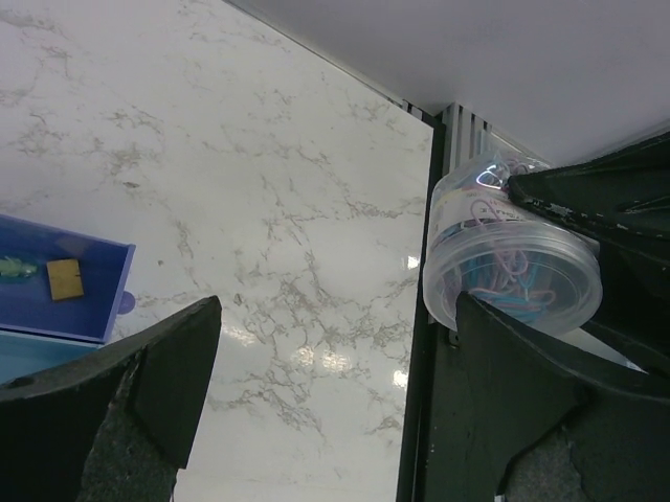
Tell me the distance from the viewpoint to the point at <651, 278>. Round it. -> I'd say 17 cm.
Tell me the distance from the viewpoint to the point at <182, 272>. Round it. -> I'd say 40 cm.
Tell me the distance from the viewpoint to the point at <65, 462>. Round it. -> I'd say 7 cm.
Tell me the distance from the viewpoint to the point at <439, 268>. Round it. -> I'd say 14 cm.
